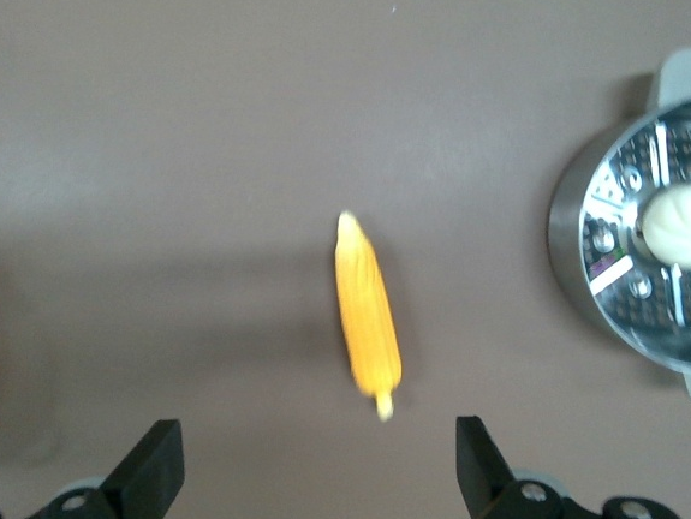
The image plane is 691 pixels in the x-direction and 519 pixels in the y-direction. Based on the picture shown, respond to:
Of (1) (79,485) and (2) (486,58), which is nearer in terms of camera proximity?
(2) (486,58)

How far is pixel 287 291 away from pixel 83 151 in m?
0.26

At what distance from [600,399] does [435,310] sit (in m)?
0.20

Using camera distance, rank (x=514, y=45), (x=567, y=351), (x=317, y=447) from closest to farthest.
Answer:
(x=514, y=45), (x=567, y=351), (x=317, y=447)

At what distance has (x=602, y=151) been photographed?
393 mm

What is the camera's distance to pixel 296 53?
46.2 centimetres

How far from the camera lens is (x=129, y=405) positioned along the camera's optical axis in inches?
20.61

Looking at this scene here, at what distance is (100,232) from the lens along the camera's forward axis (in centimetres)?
50.2

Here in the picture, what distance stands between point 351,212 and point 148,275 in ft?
0.76

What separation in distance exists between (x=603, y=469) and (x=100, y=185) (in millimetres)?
615

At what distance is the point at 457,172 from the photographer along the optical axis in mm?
463

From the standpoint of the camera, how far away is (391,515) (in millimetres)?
514

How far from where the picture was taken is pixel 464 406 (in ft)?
1.61

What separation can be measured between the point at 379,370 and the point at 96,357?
317 millimetres

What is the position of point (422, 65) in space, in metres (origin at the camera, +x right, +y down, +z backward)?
(0.076, -0.191, -0.453)

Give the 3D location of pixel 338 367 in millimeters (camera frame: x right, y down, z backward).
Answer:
(-8, 115, -499)

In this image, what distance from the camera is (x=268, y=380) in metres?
0.51

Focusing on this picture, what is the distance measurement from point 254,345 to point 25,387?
273 millimetres

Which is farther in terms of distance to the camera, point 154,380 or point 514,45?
point 154,380

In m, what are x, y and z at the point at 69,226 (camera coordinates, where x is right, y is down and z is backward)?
(-0.300, -0.036, -0.504)

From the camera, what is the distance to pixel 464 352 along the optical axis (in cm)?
48.5

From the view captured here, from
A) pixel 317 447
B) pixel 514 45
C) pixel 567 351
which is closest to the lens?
pixel 514 45

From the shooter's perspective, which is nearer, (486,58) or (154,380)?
(486,58)
